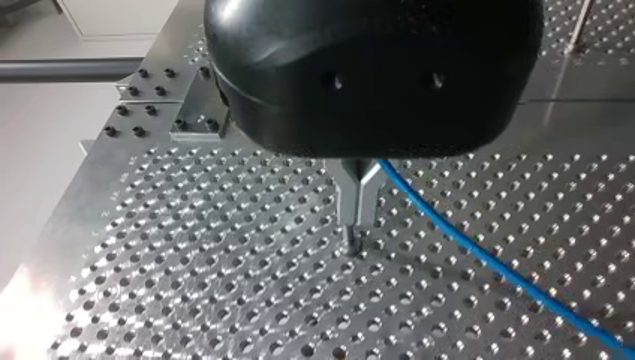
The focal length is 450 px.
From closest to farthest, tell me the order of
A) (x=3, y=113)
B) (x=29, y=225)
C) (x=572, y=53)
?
1. (x=572, y=53)
2. (x=29, y=225)
3. (x=3, y=113)

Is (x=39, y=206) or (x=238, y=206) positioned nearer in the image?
(x=238, y=206)

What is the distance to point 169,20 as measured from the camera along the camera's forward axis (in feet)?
1.85

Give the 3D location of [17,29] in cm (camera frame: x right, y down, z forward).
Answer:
(-134.6, -72.6, 200.0)

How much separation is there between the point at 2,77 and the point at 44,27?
66.85 inches

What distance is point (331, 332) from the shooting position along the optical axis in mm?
292

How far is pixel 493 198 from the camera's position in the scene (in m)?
0.34

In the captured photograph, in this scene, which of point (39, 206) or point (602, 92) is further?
point (39, 206)

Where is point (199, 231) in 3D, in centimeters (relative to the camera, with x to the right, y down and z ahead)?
(-9.5, 2.9, 35.4)

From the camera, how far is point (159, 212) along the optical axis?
37.1 centimetres

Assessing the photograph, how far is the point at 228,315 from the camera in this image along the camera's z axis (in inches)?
12.19

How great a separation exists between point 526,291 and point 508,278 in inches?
0.61

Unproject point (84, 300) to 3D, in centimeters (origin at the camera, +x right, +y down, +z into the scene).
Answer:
(-17.0, 7.6, 32.6)

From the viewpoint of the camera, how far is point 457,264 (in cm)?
31.1

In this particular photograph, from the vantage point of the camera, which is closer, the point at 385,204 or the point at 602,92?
the point at 385,204

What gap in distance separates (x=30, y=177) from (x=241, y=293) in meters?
1.42

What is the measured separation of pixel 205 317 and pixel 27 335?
0.12 metres

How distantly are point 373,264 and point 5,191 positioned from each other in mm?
1494

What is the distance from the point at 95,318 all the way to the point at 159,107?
224 mm

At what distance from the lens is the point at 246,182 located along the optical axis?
38.1 cm

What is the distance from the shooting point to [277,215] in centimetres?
35.6

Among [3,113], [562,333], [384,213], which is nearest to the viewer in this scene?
[562,333]

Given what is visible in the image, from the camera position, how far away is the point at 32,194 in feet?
4.57
